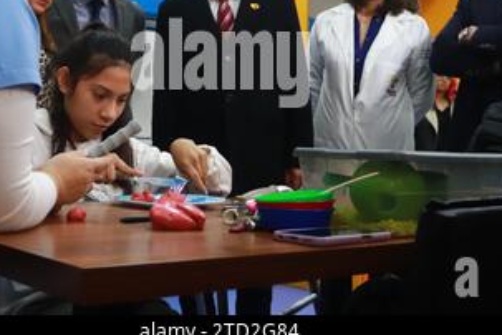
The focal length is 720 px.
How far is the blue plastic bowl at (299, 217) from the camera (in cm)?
106.8
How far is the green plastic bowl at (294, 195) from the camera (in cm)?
107.7
